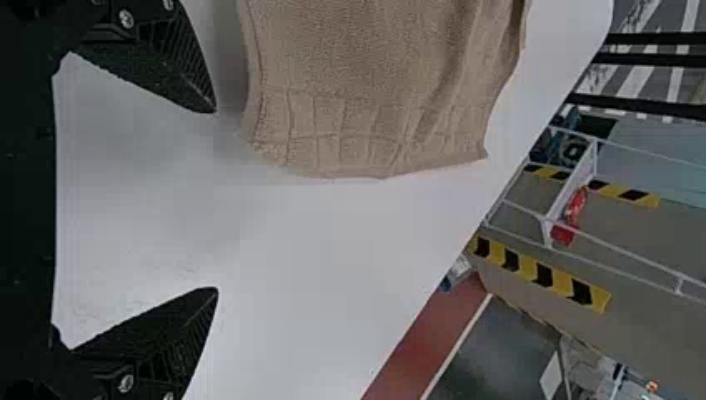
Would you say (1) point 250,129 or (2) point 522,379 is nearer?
(1) point 250,129

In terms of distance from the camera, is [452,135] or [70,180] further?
[452,135]

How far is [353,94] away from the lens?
275 millimetres

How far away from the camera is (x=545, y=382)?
5.96 m

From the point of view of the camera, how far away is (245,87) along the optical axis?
235 millimetres

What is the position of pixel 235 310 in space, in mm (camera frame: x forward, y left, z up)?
(284, 97, -88)

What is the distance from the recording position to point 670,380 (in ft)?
6.25

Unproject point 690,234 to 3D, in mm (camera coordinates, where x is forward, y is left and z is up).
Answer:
(1737, -1606, -173)

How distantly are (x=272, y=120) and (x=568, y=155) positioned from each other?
8.254 feet

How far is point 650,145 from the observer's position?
2.08 metres

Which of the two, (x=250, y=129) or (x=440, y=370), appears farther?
(x=440, y=370)

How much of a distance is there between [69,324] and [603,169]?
2.51 m

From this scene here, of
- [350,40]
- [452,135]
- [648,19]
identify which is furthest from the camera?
[648,19]

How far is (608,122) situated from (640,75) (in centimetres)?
227.0

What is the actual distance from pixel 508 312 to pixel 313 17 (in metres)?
3.69

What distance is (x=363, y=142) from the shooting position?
299 millimetres

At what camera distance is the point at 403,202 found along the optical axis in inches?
15.32

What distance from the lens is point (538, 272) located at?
6.456 feet

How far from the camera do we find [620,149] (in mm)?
2123

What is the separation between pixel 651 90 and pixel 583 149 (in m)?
3.06

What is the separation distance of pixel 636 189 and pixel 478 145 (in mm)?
2079

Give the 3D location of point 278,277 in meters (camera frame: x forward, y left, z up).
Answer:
(0.303, 0.067, -0.066)

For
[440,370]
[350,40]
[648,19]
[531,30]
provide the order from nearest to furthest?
[350,40] < [531,30] < [440,370] < [648,19]
